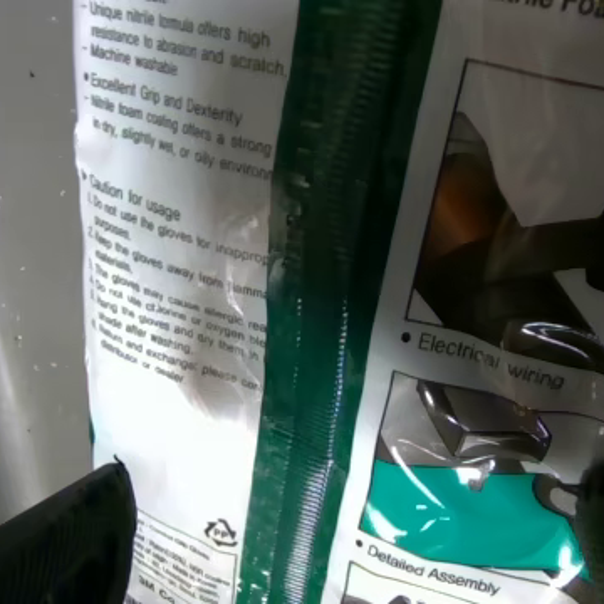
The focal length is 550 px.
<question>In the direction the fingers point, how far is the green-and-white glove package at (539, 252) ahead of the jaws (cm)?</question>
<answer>Only counting the approach direction, the green-and-white glove package at (539, 252) is forward of the fingertip plane by 1.0 cm.</answer>
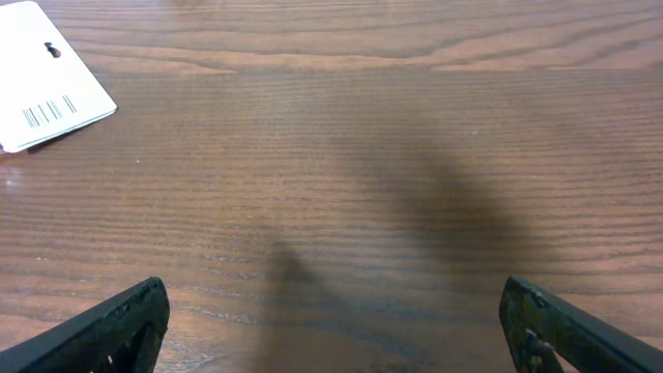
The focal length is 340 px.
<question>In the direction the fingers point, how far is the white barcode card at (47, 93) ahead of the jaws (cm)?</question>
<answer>Only counting the approach direction, the white barcode card at (47, 93) is forward of the fingertip plane by 16.4 cm.</answer>
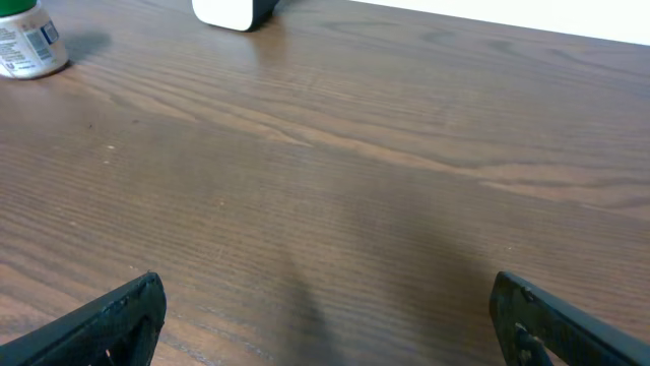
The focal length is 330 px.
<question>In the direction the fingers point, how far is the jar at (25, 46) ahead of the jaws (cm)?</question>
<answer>Only counting the approach direction, the jar at (25, 46) is forward of the fingertip plane by 27.5 cm.</answer>
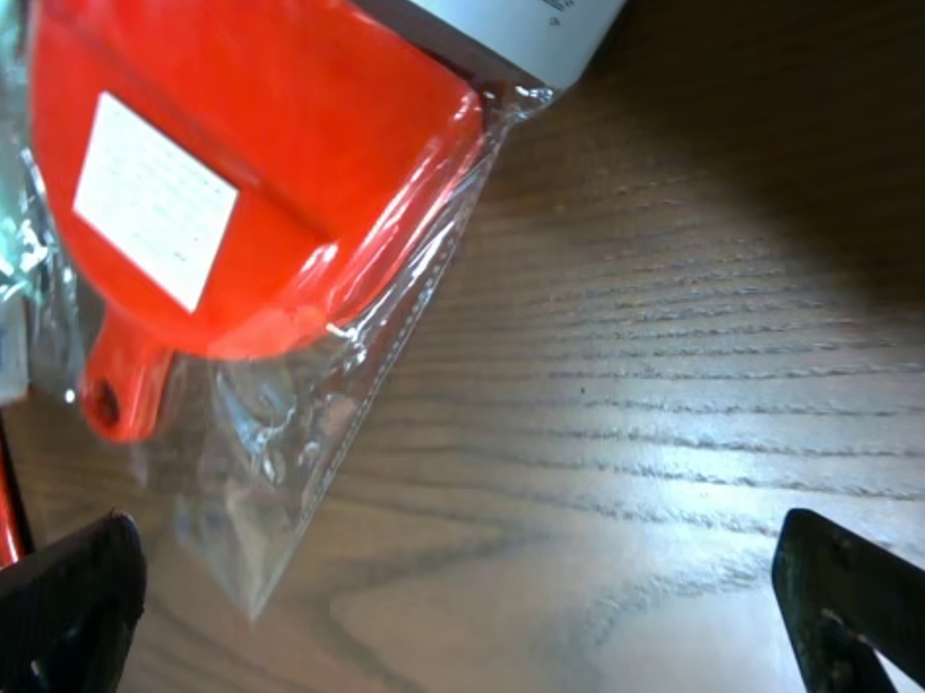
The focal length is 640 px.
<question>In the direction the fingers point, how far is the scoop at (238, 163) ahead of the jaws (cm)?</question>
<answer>Only counting the approach direction, the scoop at (238, 163) is forward of the fingertip plane by 10.6 cm.</answer>
